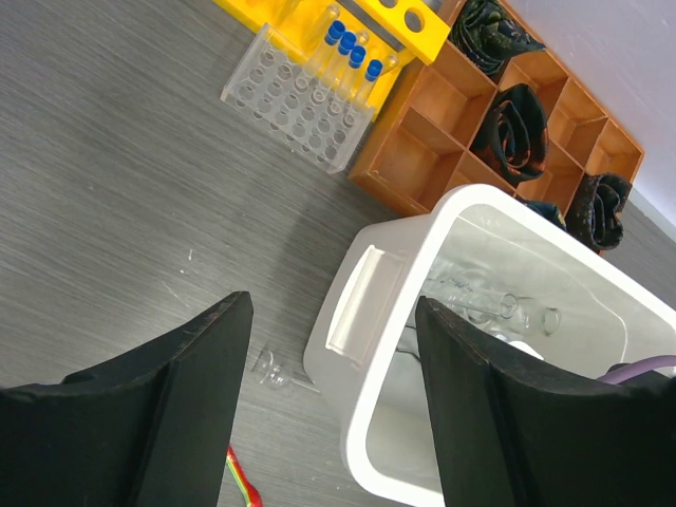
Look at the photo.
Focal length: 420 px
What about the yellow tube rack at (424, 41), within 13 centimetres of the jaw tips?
no
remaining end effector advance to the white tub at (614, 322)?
approximately 14 centimetres
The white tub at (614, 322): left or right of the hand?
right
